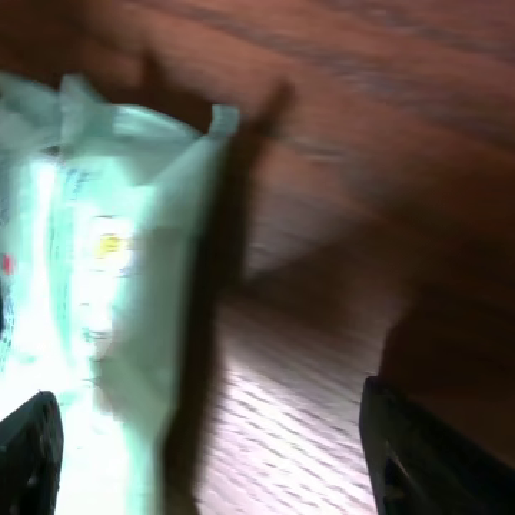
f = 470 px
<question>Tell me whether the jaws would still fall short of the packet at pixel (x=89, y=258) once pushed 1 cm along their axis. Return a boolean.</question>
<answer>true</answer>
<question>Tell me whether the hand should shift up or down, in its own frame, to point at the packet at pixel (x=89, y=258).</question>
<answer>up</answer>
